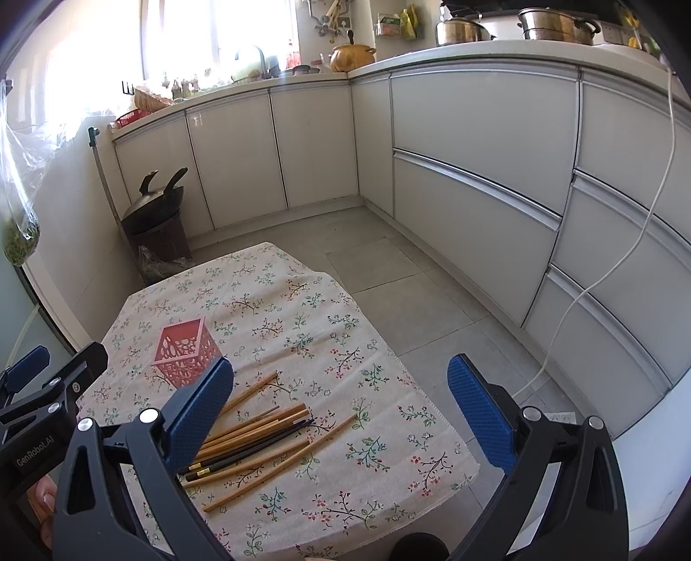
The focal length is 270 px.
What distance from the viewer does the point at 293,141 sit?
3.762ft

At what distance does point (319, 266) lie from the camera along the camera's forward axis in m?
1.063

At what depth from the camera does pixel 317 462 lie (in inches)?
10.35

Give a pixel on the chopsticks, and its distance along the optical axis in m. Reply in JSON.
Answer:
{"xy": [258, 444], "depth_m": 0.284}

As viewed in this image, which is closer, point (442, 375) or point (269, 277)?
point (269, 277)

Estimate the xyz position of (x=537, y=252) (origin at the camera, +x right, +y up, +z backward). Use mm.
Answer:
(454, 76, -491)

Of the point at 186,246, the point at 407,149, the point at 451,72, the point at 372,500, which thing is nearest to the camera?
the point at 372,500

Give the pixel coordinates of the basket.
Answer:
(186, 353)

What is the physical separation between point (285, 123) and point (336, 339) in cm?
111.4

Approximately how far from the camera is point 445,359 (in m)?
0.662

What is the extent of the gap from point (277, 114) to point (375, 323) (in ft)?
3.379

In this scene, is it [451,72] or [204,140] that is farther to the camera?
[204,140]

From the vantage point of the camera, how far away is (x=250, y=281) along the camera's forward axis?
54.9 centimetres

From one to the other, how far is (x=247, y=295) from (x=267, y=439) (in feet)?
0.972

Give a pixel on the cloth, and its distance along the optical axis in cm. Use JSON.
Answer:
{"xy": [345, 345], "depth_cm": 40.6}

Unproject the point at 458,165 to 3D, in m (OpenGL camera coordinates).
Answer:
(0.337, 0.343, -0.653)

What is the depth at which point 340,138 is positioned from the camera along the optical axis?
47.69 inches

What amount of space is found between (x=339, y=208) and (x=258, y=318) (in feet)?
3.657

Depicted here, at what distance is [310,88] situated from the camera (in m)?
1.006

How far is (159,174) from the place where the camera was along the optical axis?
3.198 ft
